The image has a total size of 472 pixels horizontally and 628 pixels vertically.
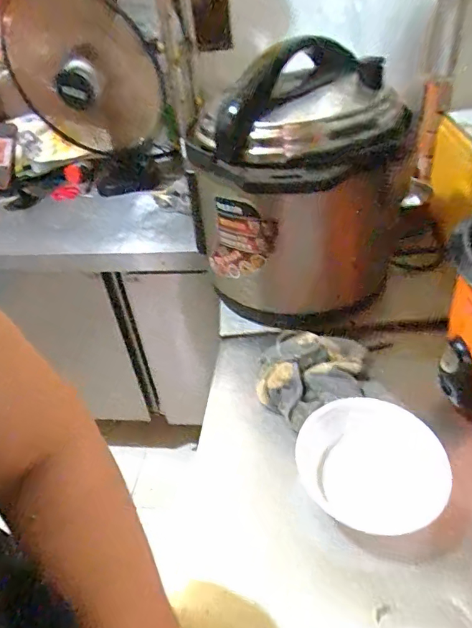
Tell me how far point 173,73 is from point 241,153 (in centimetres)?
62.7

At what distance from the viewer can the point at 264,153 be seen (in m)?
0.583

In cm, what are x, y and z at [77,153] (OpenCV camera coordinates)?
(-45.1, -45.8, 127.9)

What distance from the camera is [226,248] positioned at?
0.695 meters

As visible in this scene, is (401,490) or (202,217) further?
(202,217)

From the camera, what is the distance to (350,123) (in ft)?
1.890

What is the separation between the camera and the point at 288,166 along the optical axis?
578 mm

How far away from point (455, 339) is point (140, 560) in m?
0.429

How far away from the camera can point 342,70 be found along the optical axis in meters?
0.634

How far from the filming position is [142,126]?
1.291 m

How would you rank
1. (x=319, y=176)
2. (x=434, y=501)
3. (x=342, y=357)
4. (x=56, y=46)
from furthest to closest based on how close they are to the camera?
1. (x=56, y=46)
2. (x=342, y=357)
3. (x=319, y=176)
4. (x=434, y=501)

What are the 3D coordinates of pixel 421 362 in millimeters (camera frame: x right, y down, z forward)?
(271, 71, 657)

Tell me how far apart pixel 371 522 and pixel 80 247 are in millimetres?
843

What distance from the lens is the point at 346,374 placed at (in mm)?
642

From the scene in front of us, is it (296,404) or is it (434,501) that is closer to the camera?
(434,501)

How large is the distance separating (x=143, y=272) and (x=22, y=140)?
56.8cm

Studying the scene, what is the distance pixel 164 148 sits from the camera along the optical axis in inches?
50.71

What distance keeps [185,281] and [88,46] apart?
0.637 metres

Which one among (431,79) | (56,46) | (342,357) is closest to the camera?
(342,357)

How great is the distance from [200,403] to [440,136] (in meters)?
0.904

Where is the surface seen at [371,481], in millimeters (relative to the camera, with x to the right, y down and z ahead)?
(151, 187, 500)

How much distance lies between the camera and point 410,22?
1.003 metres
